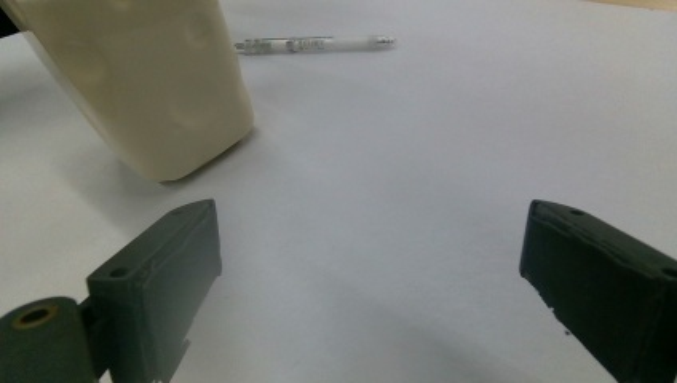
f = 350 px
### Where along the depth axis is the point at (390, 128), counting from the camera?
Roughly 0.221 meters

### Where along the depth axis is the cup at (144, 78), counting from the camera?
Roughly 0.161 meters

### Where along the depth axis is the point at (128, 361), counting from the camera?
Roughly 0.062 meters

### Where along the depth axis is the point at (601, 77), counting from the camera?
Roughly 0.234 meters

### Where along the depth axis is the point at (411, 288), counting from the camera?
Roughly 0.147 meters

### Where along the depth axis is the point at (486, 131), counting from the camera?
Roughly 0.209 meters

